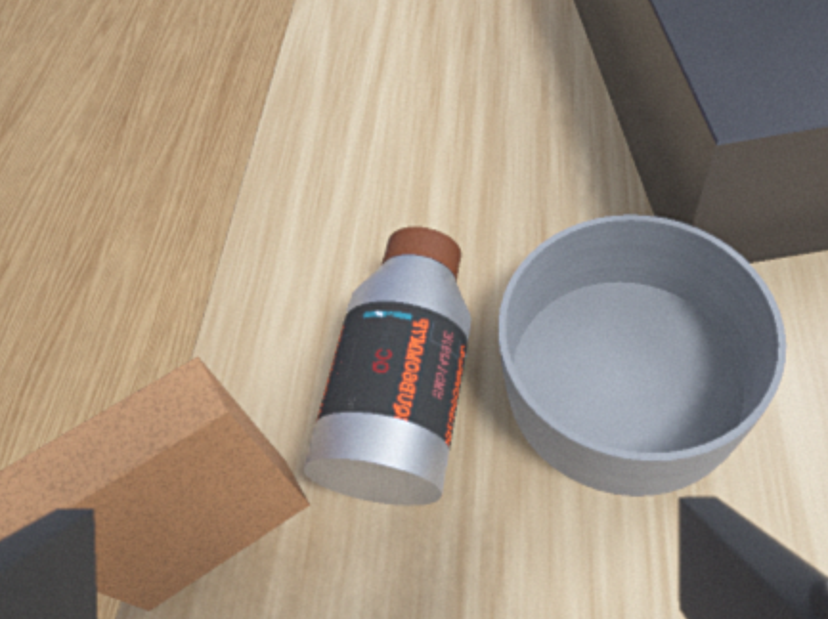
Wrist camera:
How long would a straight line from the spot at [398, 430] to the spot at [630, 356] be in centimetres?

~10.1 cm

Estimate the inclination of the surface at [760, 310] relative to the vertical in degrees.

~2 deg

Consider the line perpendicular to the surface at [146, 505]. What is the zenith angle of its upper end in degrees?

~90 deg

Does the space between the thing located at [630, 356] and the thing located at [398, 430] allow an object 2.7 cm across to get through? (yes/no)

No

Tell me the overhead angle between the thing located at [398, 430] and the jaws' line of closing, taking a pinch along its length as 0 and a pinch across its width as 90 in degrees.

~80 deg

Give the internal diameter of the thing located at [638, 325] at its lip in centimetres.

~8.8 cm

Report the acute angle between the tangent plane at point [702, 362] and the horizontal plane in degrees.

~0 deg

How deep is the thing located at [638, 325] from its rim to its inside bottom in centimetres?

~3.9 cm

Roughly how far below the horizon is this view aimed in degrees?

~58 deg

